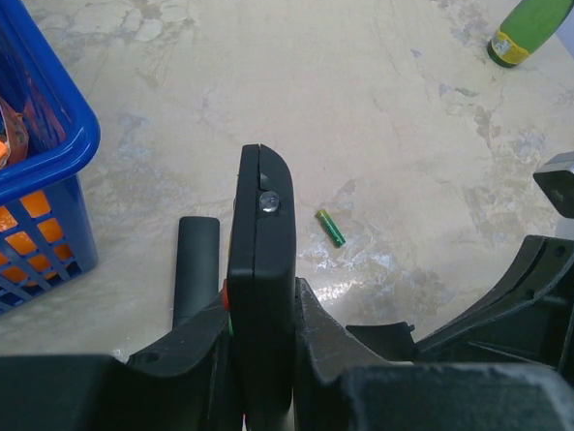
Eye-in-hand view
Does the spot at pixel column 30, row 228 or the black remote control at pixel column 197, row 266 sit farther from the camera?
black remote control at pixel column 197, row 266
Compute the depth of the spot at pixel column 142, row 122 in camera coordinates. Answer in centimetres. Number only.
40.0
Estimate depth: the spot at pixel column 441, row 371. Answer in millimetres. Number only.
32
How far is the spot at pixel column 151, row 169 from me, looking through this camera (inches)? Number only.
15.0
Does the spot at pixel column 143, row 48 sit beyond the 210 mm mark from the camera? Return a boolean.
true
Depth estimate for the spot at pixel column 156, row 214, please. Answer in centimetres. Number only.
36.2
